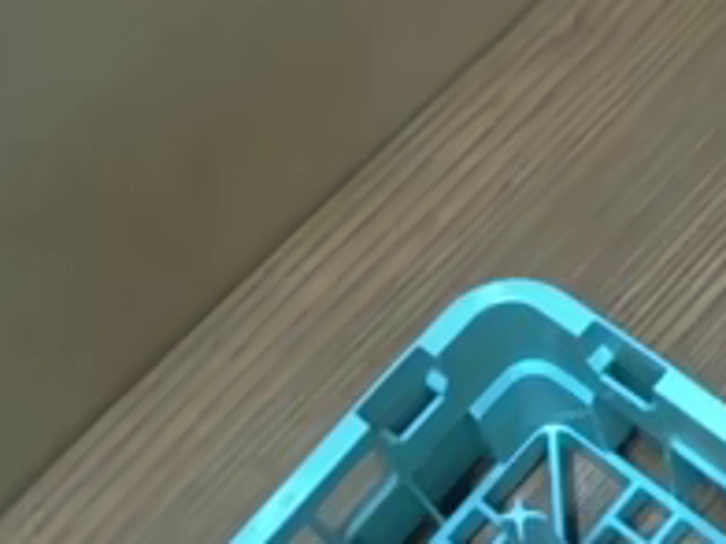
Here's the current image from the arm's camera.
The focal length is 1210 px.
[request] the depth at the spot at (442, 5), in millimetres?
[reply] 541
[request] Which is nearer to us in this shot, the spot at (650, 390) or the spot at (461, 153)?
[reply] spot at (650, 390)
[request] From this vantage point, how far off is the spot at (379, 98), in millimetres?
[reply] 548
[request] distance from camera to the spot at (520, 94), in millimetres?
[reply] 555
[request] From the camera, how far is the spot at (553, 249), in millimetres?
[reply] 505
